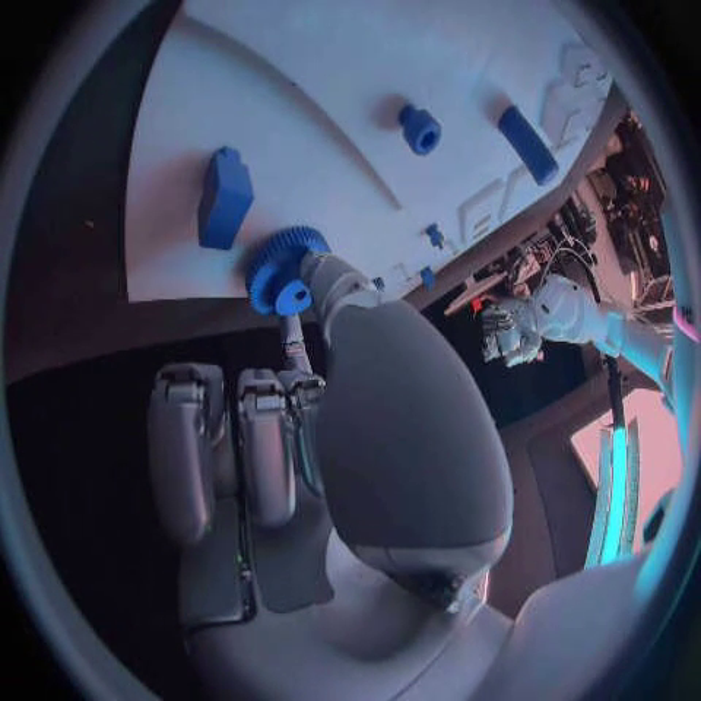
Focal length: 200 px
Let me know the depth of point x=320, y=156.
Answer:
It's 2.7 in away.
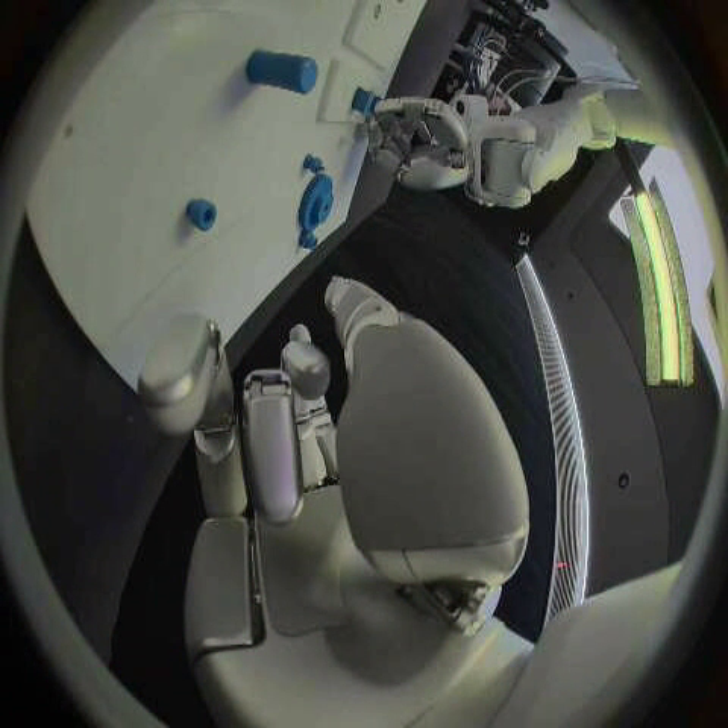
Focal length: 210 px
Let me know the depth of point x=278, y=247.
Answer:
It's 8.2 in away.
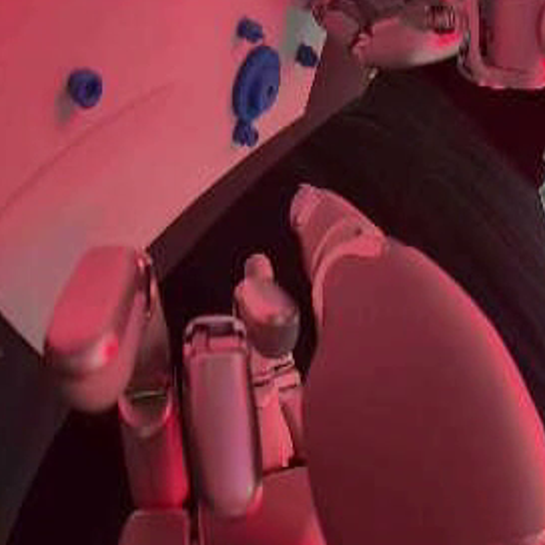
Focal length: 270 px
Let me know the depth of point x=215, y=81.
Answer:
It's 7.8 in away.
